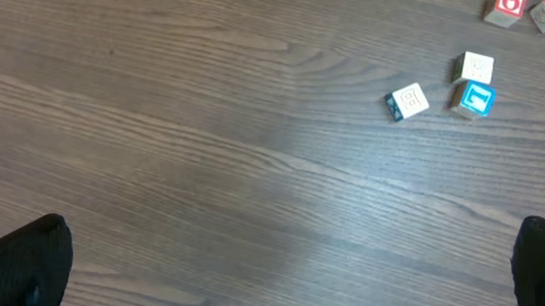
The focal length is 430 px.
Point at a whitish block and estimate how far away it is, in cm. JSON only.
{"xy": [407, 102], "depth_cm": 44.0}
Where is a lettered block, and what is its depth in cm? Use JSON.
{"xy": [506, 11], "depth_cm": 46.3}
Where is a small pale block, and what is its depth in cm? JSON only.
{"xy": [473, 64], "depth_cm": 44.9}
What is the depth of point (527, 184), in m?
0.450
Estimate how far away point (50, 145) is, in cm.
46.1
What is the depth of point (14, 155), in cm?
45.9
